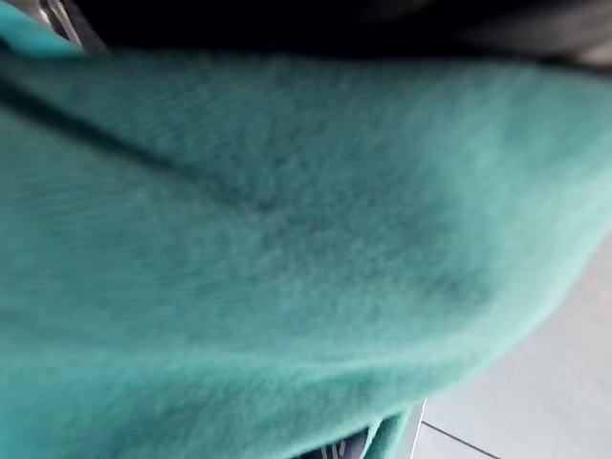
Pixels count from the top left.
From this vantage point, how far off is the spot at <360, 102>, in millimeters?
50mm
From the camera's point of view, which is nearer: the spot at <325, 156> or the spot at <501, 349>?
the spot at <325, 156>
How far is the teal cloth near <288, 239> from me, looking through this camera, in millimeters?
57mm
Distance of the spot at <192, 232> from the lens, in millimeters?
54mm
